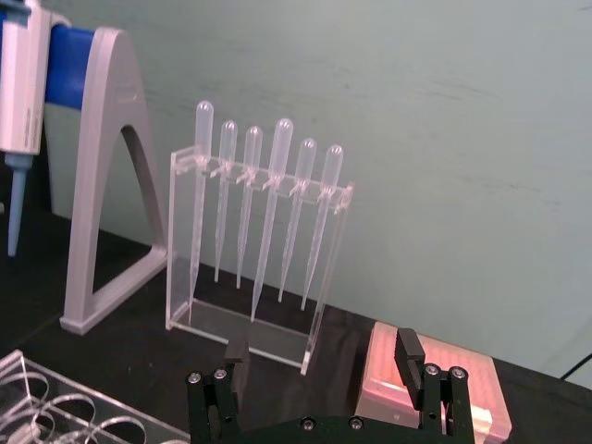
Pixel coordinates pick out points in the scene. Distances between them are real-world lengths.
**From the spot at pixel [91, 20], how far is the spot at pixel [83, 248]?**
approximately 639 millimeters

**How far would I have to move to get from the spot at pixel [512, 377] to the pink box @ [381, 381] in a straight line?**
approximately 199 millimeters

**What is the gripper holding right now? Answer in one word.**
Nothing

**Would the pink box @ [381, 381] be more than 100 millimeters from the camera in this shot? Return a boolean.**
true

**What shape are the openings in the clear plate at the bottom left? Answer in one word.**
Round

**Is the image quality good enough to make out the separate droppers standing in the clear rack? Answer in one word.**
Yes

